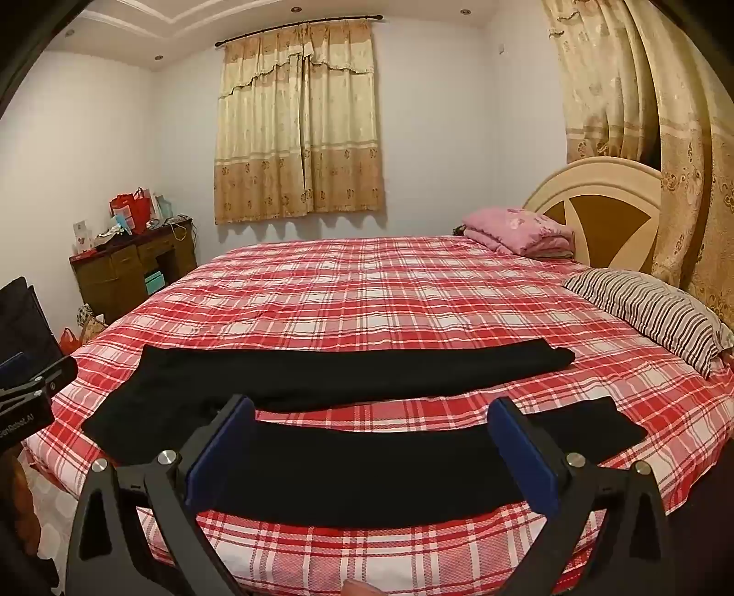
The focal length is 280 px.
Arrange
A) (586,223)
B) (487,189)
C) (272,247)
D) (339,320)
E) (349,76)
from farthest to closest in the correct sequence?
1. (487,189)
2. (349,76)
3. (272,247)
4. (586,223)
5. (339,320)

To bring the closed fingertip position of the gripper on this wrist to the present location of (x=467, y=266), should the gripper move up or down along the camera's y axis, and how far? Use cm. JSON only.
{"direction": "up", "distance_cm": 22.0}

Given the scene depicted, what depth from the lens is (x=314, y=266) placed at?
1.047 meters

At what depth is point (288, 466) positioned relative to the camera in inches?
11.25

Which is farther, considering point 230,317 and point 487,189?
point 487,189

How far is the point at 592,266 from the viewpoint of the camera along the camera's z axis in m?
1.026

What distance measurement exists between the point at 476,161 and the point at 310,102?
152.0 centimetres

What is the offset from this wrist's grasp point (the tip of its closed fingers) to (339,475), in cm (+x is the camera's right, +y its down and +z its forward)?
(-3.6, 14.4, 15.0)

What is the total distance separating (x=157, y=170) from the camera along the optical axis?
1986 mm

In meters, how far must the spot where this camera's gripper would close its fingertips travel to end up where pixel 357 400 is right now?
0.285

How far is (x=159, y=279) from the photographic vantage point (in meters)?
1.885

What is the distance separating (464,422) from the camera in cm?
34.7

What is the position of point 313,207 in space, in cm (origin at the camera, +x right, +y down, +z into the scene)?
(-48.0, -90.3, 221.5)

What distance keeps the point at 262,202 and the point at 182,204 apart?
0.936 m

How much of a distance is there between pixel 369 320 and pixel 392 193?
1.921m

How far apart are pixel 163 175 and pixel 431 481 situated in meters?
3.228

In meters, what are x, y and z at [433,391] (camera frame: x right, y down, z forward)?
(0.095, 0.116, 0.408)

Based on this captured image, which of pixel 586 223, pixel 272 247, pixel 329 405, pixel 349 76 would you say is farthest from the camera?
pixel 349 76

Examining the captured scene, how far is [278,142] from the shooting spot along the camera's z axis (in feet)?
6.425

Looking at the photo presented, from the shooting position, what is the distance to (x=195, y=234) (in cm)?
224.4

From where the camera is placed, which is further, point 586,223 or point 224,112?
point 224,112

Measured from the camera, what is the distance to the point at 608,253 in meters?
0.903

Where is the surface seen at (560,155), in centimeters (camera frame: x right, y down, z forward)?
(109.2, -91.7, 114.5)

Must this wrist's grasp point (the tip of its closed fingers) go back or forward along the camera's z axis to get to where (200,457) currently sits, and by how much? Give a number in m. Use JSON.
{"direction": "back", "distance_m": 0.059}

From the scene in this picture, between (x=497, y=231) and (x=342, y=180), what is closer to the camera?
(x=497, y=231)

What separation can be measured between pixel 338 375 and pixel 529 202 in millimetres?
1754

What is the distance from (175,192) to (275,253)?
1913 millimetres
